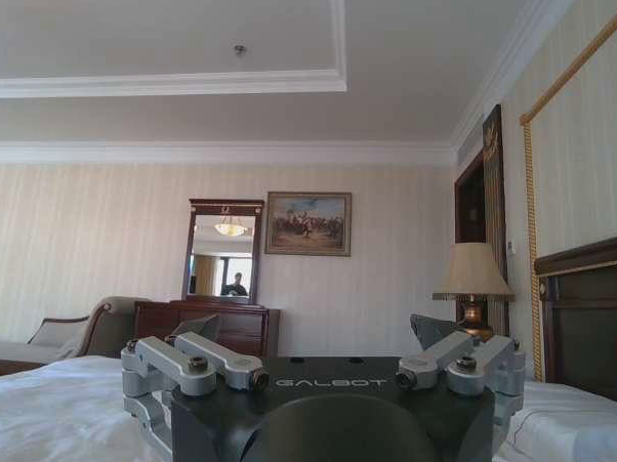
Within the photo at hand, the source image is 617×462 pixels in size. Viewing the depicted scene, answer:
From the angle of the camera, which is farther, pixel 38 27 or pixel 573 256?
pixel 38 27

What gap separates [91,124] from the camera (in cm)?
366.9

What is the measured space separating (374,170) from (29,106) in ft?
10.135

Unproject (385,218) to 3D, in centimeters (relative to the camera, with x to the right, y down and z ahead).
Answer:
(70.3, -11.3, 368.1)

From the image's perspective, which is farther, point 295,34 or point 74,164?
point 74,164

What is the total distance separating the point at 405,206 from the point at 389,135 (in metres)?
0.658

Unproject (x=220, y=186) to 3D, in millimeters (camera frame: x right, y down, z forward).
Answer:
(-861, -433, 3911)

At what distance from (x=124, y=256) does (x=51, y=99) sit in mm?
1522

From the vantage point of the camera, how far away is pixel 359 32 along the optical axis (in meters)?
2.325

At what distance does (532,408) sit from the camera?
43.96 inches

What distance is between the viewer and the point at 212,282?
3707 millimetres

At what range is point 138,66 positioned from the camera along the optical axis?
9.601ft

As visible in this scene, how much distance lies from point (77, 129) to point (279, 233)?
2201 millimetres

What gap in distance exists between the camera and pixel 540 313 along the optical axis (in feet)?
6.279

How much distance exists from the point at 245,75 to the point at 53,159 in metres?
2.563

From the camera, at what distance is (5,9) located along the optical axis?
2.376 meters

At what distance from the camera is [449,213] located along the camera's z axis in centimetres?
362.6

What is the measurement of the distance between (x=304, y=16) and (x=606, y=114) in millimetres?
1653

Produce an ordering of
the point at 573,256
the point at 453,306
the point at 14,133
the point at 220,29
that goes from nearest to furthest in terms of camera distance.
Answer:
the point at 573,256 < the point at 220,29 < the point at 453,306 < the point at 14,133

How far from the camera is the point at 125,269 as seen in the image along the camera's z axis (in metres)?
3.851

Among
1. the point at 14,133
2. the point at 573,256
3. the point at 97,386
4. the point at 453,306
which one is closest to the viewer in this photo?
the point at 97,386

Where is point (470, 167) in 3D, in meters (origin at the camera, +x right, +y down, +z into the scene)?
(1.254, -0.492, 3.124)

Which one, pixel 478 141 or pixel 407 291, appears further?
pixel 407 291
